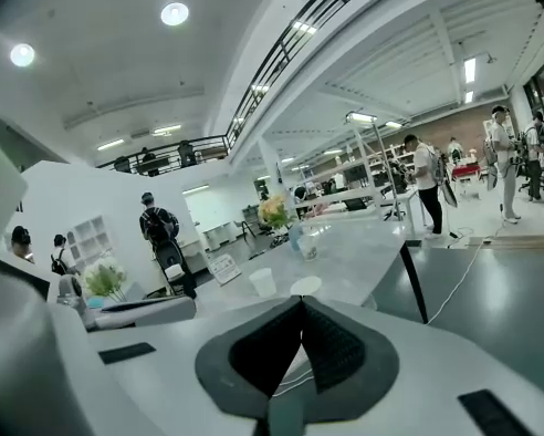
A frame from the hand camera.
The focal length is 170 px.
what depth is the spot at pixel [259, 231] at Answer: I'd say 5.6 m.
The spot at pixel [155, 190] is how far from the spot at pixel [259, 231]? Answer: Looks like 3.3 m.
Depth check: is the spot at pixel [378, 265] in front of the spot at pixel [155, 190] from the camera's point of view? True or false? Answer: True.
